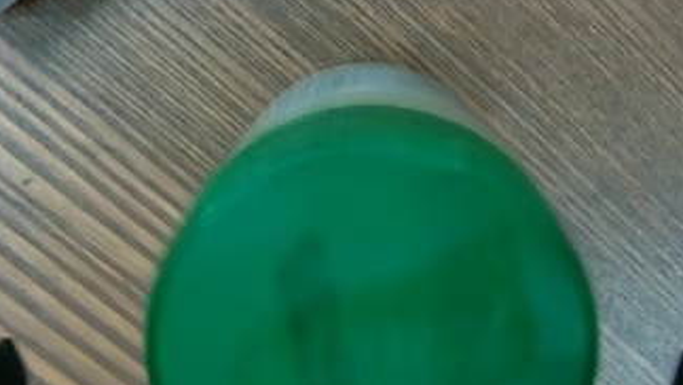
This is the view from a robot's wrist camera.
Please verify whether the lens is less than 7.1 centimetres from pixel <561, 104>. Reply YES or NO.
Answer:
NO
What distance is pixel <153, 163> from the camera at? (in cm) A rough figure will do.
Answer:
18 centimetres
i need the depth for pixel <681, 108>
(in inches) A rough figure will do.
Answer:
7 inches
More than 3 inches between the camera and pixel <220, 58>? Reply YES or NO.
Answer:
YES
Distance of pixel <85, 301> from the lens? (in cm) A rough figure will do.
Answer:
19 centimetres
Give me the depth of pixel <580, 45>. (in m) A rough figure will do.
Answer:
0.17 metres
